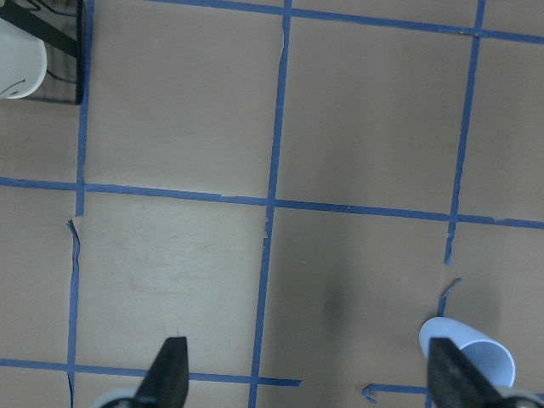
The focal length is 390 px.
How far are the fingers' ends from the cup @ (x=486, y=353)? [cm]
40.7
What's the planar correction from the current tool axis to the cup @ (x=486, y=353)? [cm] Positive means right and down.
(24.0, 15.0)
